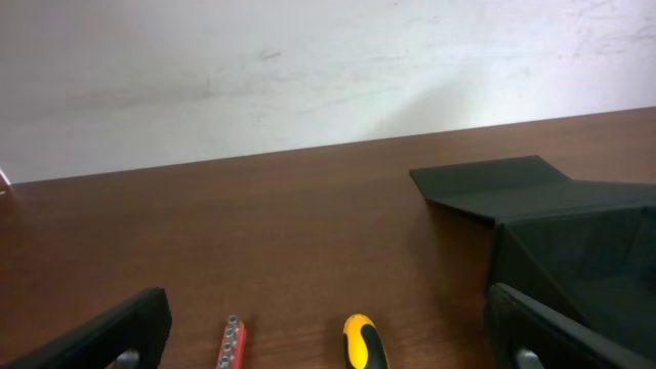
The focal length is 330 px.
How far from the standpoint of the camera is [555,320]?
7.0 cm

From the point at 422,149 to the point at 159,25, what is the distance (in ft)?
1.568

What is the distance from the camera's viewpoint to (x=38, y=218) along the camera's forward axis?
50.1 cm

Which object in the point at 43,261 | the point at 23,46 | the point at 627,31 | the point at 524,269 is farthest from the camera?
the point at 627,31

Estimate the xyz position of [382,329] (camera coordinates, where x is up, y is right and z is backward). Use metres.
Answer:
(-0.123, 0.046, -0.283)

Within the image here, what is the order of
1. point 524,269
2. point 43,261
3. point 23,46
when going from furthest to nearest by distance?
point 23,46
point 43,261
point 524,269

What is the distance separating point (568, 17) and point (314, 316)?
0.642 metres

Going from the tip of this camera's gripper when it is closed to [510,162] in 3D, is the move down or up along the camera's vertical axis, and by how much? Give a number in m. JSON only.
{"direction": "up", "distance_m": 0.070}

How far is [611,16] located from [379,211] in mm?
547

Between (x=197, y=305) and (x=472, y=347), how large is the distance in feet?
0.823

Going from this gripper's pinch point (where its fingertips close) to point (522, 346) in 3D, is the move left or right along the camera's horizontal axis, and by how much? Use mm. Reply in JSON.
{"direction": "right", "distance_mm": 48}

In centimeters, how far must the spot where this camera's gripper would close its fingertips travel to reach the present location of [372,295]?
23.6

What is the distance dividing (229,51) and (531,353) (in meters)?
0.576

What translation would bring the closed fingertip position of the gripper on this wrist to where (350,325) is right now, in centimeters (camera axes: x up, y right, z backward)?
(-7.4, 1.7, -16.1)

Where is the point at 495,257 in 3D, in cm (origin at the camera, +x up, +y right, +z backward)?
(-6.1, 14.0, -27.9)

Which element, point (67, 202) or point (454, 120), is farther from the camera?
point (454, 120)

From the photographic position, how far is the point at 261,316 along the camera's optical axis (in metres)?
0.307

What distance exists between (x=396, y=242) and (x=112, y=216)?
412 millimetres

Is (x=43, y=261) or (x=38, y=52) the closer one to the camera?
(x=43, y=261)

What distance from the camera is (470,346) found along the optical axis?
26.1 cm

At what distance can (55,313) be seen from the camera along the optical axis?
0.333 metres

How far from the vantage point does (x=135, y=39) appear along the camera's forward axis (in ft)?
1.729

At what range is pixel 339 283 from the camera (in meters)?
0.334

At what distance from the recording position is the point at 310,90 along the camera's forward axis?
1.935ft

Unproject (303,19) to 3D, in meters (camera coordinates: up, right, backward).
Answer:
(0.265, -0.041, -0.531)

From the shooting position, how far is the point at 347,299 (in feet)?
1.031
